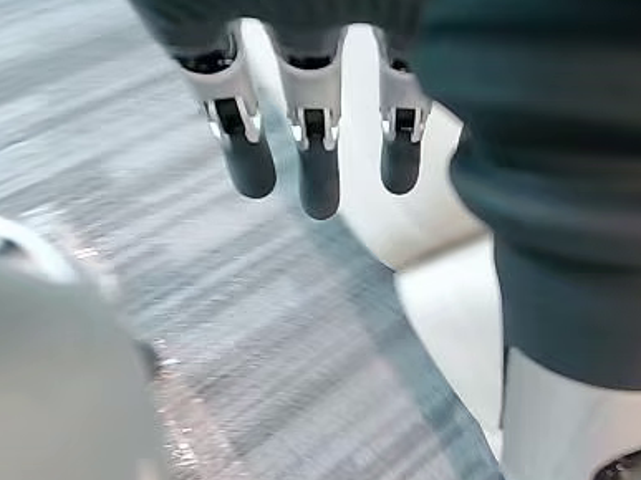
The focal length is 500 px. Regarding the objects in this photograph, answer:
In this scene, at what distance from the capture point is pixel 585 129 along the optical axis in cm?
5.0

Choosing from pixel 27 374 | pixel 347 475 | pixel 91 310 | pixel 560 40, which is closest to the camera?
pixel 560 40

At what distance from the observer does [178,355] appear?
58.0 cm

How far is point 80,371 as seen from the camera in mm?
84

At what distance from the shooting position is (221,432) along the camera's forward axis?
1.836 feet

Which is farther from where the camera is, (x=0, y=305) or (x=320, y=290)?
(x=320, y=290)

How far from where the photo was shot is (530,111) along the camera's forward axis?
52mm

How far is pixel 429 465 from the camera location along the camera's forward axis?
1.930 ft

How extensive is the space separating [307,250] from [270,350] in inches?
5.37

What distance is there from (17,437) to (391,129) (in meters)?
0.134

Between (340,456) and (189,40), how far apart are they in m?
0.564

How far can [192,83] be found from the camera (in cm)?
14.2

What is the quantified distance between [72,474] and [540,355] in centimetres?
7.1

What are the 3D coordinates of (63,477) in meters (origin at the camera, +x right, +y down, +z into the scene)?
(-0.037, 0.035, 0.074)

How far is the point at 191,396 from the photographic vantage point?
0.567 metres

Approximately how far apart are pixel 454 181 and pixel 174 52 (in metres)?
0.076

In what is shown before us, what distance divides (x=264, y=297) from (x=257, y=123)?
480 mm

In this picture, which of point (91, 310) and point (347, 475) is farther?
point (347, 475)

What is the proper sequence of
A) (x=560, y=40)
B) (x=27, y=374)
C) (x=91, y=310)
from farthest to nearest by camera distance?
(x=91, y=310) > (x=27, y=374) > (x=560, y=40)

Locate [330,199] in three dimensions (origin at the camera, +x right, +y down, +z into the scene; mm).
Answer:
(5, -16, 205)

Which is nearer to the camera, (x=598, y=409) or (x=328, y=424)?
(x=598, y=409)

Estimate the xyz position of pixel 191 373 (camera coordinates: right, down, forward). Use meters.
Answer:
(-0.145, 0.152, 0.576)

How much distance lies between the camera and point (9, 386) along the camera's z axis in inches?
2.75
